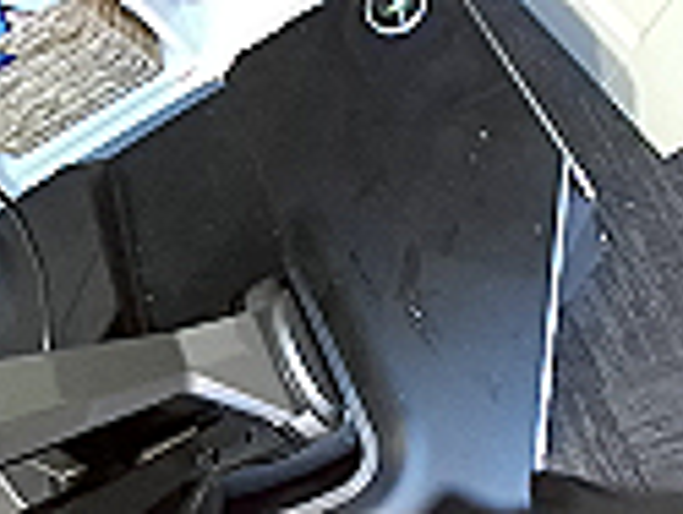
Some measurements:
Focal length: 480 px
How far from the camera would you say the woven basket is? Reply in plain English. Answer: Maybe 569mm.
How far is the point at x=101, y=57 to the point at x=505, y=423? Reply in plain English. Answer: Straight line: 640mm.
